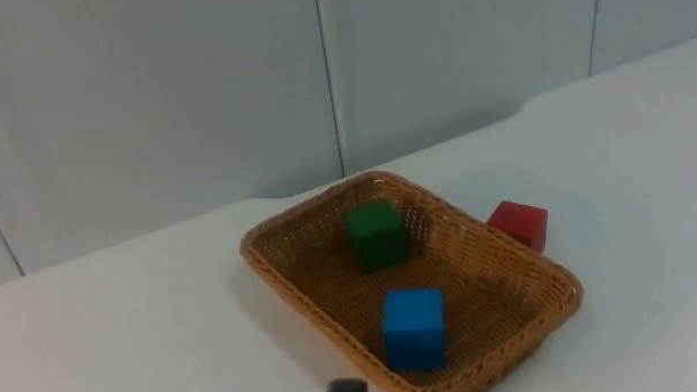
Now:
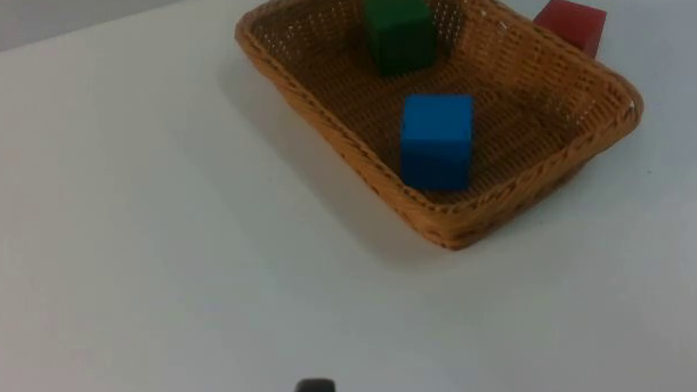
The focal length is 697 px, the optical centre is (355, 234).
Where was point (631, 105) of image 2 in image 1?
[573, 290]
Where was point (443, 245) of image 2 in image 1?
out of view
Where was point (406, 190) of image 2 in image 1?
[391, 376]
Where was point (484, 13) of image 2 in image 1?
[446, 218]
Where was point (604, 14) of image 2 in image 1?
[545, 212]
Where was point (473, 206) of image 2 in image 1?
[449, 387]
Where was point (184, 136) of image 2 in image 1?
[198, 337]
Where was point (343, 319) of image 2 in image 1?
out of view
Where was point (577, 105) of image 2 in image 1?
[531, 290]
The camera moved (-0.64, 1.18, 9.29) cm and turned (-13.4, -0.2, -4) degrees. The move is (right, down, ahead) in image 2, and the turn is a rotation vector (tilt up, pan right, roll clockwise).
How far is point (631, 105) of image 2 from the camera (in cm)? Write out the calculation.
In image 1: (573, 290)
Lens distortion: small
Without the rotation = (573, 290) rotated by (13.4, 0.2, 4) degrees = (578, 142)
Shift in x = 578 - 631 = -53 px
Pixels from centre = 578 - 355 = 223 px
Depth = (focal length * move right - pixels from centre * move ahead) / shift = (697 * (-0.64) - 223 * 9.29) / (-53) = (-446.08 - 2071.67) / (-53) = -2517.75 / (-53) = 47.5 cm
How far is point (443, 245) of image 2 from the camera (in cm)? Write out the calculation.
In image 1: out of view, so can't triangulate
Depth ~ 49.1 cm
